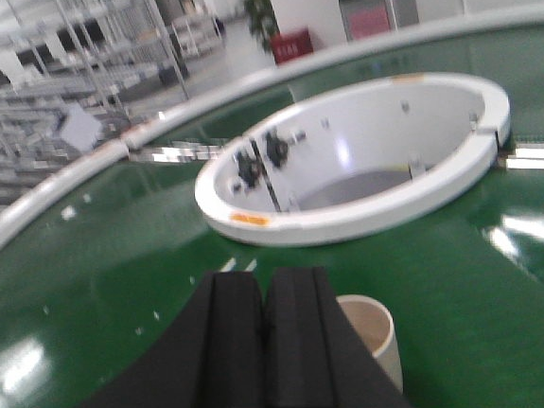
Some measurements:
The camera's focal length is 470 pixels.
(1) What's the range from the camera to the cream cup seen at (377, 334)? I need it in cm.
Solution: approx. 42.6cm
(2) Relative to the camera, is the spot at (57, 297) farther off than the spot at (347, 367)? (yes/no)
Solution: yes
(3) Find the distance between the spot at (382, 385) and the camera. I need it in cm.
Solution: approx. 8.1cm
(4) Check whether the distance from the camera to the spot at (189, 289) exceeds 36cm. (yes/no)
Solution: yes
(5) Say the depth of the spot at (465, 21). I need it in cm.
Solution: approx. 143.5cm
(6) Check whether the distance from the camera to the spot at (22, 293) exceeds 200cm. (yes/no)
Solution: no
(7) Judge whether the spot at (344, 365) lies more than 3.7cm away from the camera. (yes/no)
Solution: yes
